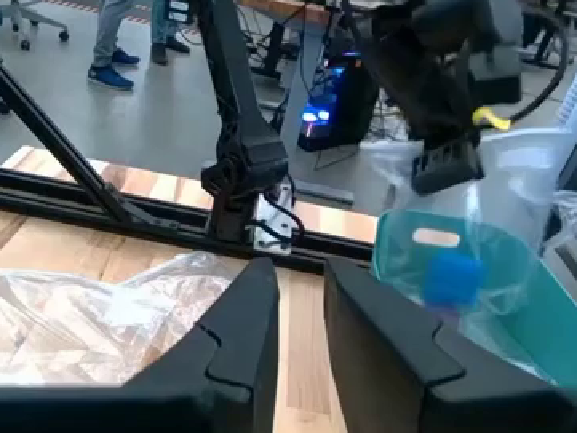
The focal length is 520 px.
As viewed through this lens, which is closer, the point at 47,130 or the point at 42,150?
the point at 47,130

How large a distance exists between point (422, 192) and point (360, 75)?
255.4 centimetres

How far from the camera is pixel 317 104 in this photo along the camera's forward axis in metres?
2.936

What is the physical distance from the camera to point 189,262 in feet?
2.149

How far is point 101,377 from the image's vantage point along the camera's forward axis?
465 millimetres

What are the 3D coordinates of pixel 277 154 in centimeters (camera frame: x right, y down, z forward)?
(-1.6, -8.0, 66.7)

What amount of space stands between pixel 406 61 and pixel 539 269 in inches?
12.00

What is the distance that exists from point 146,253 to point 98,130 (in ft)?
7.097

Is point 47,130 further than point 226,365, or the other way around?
point 47,130

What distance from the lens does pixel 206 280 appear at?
62.0 centimetres

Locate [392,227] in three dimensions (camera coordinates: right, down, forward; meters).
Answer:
(0.126, 0.013, 0.649)

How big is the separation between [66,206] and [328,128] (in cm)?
247.0

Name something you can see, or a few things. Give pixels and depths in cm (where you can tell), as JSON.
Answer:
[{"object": "bandage", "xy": [449, 282], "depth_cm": 62.8}, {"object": "clear bag", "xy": [493, 189]}]

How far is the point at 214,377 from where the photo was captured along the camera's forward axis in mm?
61

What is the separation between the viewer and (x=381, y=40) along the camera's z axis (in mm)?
451

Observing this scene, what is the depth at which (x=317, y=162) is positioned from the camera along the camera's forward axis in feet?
9.560

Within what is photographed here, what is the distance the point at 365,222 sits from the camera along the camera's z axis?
2.777 ft

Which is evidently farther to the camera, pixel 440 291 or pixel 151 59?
pixel 151 59
